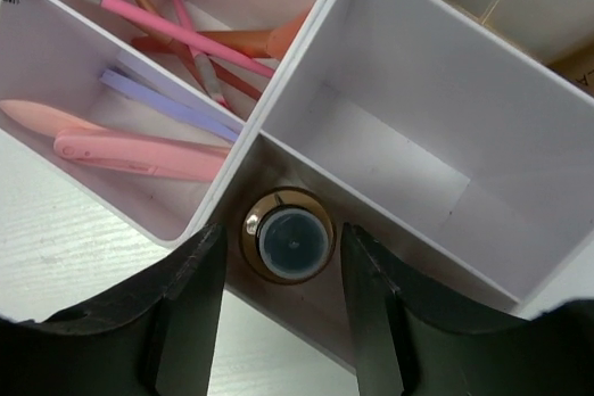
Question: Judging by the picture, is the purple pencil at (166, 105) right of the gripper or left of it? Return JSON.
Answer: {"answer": "left"}

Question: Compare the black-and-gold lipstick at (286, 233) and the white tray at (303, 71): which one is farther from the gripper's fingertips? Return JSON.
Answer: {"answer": "white tray"}

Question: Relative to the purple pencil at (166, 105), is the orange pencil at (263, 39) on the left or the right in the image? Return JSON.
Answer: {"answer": "right"}

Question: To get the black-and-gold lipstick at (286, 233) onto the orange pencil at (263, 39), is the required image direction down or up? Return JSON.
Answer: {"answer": "up"}

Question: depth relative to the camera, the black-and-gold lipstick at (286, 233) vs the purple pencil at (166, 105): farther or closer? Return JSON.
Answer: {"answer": "closer"}

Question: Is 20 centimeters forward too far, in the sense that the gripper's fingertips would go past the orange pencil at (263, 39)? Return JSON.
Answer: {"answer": true}

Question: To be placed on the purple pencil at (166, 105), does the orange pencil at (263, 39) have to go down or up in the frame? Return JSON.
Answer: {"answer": "down"}

